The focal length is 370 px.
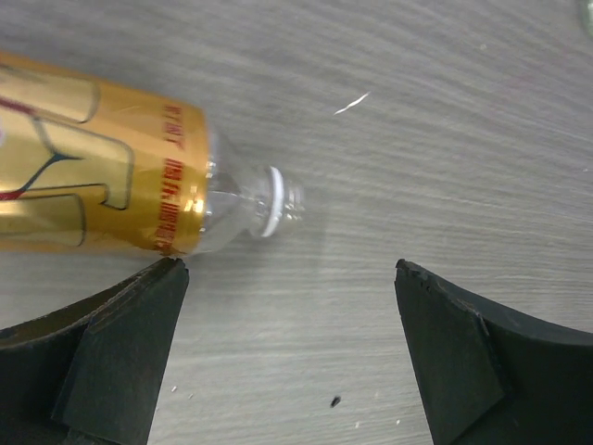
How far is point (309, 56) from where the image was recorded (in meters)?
0.194

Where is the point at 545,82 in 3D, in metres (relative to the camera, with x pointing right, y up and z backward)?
(0.188, 0.108, -0.272)

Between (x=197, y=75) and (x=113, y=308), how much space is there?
0.121 meters

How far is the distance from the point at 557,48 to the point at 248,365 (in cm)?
31.7

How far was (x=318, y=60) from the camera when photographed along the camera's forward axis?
0.644 ft

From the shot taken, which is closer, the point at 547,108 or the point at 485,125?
the point at 485,125

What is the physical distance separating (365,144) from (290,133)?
48mm

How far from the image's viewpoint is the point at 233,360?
0.195 meters

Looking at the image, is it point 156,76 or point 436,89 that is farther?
point 436,89

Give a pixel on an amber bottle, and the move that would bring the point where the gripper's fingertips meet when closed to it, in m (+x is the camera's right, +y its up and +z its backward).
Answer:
[111, 176], offset (-0.049, 0.032, 0.047)

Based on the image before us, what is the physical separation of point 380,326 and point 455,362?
141mm

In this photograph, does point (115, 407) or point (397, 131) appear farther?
point (397, 131)

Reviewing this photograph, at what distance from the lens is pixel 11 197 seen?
0.307ft

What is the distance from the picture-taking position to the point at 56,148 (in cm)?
9.5

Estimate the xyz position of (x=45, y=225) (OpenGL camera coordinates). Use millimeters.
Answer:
(-70, 0, -100)

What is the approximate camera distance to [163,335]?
0.415 ft

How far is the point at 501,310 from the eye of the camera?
92 mm

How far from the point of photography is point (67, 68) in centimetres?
15.2
